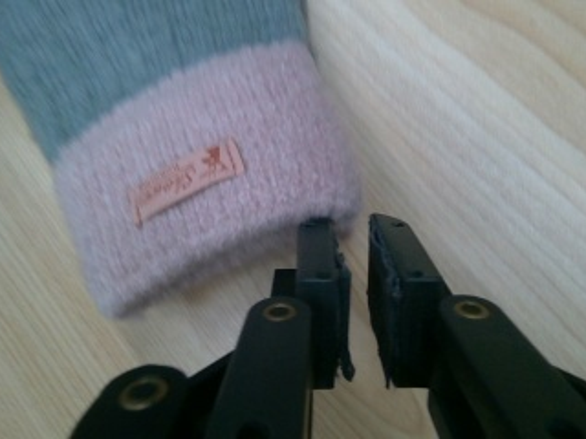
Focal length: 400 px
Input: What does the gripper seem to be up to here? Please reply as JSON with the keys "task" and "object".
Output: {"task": "possibly picking up or moving a knitted item", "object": "blue and pink knitted item"}
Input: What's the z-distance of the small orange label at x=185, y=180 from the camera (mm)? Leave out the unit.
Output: 103
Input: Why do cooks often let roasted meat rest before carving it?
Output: Resting helps the meat hold on to more of its juices when it is cut.
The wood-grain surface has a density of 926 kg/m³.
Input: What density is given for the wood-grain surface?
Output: 926 kg/m³
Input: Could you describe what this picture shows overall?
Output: A soft knitted item in blue and pink, with a small patch sewn onto it, lies on a pale wood-grain surface. The two dark jaws of a gripper reach in from the bottom of the view, close to the pink edge.
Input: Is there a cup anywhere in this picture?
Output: No, there is no cup in view.
